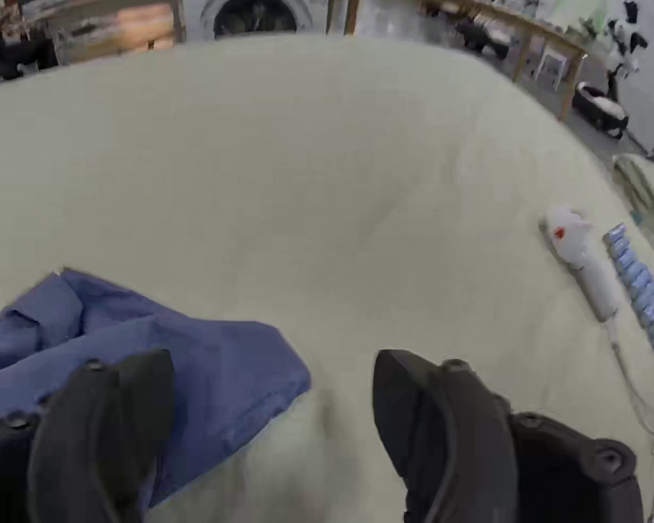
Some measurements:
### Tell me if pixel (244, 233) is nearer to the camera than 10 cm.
No.

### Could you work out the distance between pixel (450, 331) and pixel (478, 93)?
Best guess: 51.0 cm.

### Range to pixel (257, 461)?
Looks like 14.8 cm.

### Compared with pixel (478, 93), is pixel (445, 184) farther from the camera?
No.

